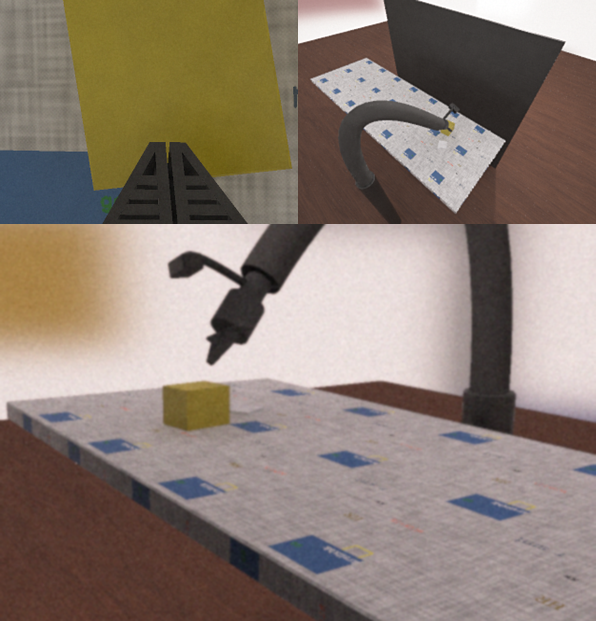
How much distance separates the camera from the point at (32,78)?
It's roughly 22.6 centimetres from the lens.
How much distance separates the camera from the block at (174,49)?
It's roughly 15.4 centimetres from the lens.
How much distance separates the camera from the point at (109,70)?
It's roughly 15.9 centimetres from the lens.
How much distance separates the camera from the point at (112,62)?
It's roughly 15.8 centimetres from the lens.
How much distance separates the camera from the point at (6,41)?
It's roughly 22.7 centimetres from the lens.
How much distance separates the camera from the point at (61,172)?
It's roughly 22.7 centimetres from the lens.
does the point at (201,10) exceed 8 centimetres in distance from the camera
yes
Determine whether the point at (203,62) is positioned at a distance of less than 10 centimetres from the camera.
no
